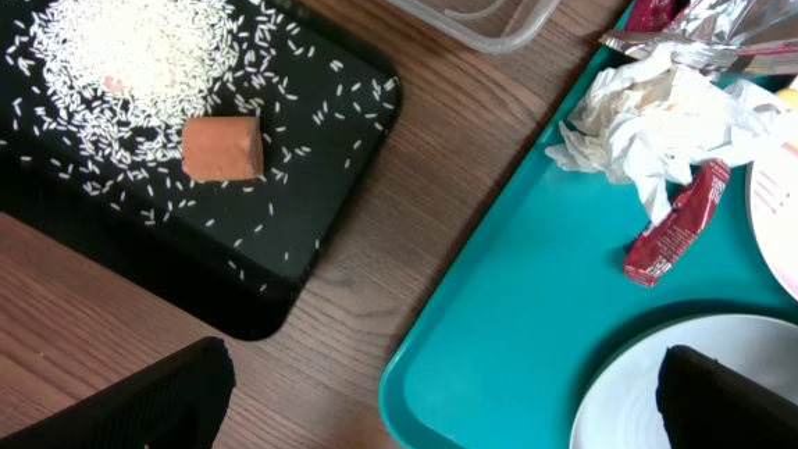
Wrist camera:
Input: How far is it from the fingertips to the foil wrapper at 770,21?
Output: 23.6 cm
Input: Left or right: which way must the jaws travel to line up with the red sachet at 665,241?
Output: right
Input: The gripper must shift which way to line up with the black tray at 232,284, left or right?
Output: left
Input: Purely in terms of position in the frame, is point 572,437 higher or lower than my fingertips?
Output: lower
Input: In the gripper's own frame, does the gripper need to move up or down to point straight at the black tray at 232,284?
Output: down
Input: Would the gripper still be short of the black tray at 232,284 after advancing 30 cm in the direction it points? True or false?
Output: false
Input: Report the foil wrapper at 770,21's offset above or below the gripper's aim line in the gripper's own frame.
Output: 5.5 cm up
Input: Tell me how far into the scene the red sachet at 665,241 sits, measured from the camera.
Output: 26.2 cm
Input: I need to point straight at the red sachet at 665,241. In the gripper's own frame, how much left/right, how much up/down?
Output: 12.8 cm right, 6.3 cm down
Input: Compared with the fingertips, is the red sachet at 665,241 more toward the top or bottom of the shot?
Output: top
